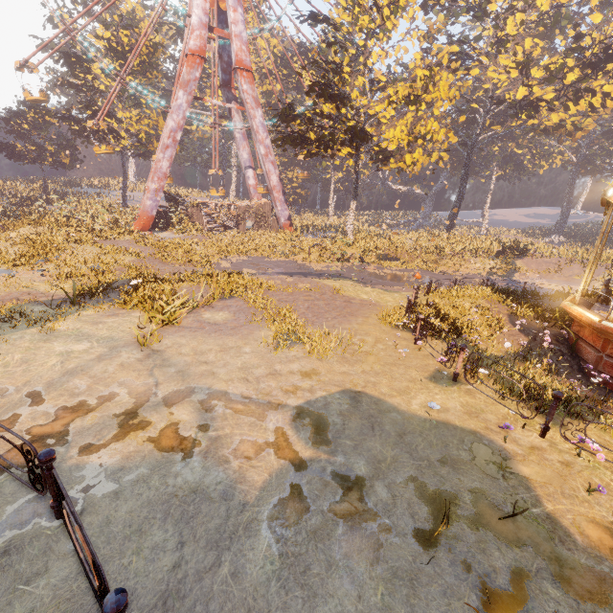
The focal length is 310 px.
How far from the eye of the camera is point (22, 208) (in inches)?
1351

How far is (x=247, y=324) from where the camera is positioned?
9.68 m

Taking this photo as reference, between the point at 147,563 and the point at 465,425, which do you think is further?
the point at 465,425

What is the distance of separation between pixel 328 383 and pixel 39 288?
11.3 m

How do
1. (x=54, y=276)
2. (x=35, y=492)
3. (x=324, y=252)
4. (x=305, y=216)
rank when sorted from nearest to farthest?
(x=35, y=492)
(x=54, y=276)
(x=324, y=252)
(x=305, y=216)

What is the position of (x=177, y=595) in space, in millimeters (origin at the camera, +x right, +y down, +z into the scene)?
(-1305, 2926, 3105)

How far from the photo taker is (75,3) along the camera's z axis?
5494 centimetres

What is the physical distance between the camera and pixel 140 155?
136 feet

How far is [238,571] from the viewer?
3352 millimetres

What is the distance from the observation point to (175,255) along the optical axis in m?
19.1

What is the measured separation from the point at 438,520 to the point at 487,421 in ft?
9.08

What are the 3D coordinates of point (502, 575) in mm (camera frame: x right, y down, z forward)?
(2250, 3087, 3521)

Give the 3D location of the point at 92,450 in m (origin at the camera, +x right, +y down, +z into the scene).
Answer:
(-3.31, 2.23, 4.75)

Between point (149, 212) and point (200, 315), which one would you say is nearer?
point (200, 315)

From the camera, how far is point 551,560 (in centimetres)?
372

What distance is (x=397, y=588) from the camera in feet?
10.8

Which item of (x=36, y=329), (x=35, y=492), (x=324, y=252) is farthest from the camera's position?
(x=324, y=252)

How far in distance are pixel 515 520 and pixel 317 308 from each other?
27.8 ft

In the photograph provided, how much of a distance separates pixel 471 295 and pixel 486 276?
555 inches

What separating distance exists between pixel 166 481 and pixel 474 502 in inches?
174

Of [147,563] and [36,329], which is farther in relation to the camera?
[36,329]

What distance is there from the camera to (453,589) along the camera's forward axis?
3.34 metres

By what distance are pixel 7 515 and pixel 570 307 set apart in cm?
1386
